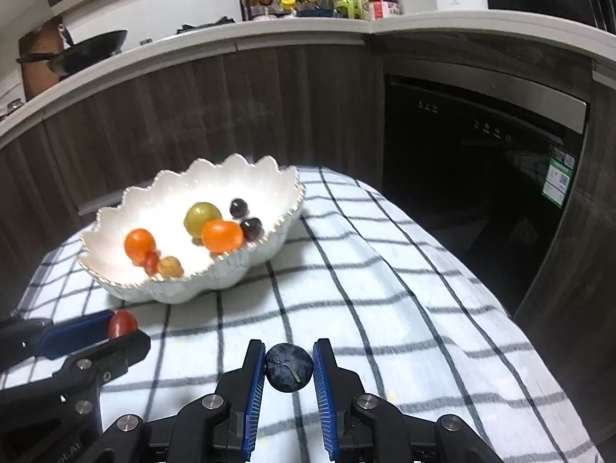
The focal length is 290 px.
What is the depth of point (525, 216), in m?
0.364
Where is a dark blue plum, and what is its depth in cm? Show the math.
Location: (288, 364)
Endpoints: (288, 343), (288, 392)
Size in pixels = 392 - 343 = 49 px
Real size: about 2.0 cm
Distance = focal length * real size / size in pixels = 290 * 2.0 / 49 = 11.8 cm
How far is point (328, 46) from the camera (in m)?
0.586
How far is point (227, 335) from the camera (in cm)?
24.6
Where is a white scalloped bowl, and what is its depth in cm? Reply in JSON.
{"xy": [273, 193], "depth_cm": 36.6}
